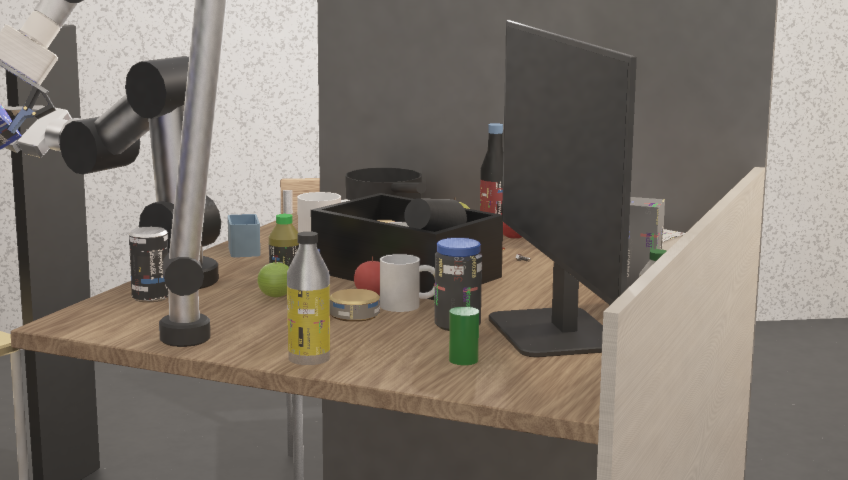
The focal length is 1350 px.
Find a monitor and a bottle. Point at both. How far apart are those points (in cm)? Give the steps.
Monitor: pixel (567, 179), depth ≈ 208.2 cm
Bottle: pixel (308, 304), depth ≈ 201.8 cm
Offset in the image plane ≈ 43.7 cm
Depth offset = 208.2 − 201.8 = 6.4 cm
Total distance = √(offset in the image plane² + depth offset²) = √(43.7² + 6.4²) = 44.2 cm
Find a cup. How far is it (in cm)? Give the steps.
Position in the image: (434, 214)
Edge pixels: (435, 231), (436, 199)
Size in pixels = √((436 − 435)² + (231 − 199)²) = 32 px
True size ≈ 5.8 cm
Distance = focal length × true size ÷ size in pixels = 1350 × 5.8 ÷ 32 = 244.7 cm
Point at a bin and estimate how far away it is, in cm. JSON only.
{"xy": [244, 235], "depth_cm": 265.0}
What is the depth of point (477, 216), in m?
2.522
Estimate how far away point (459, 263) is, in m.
2.171
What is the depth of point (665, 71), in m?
2.786
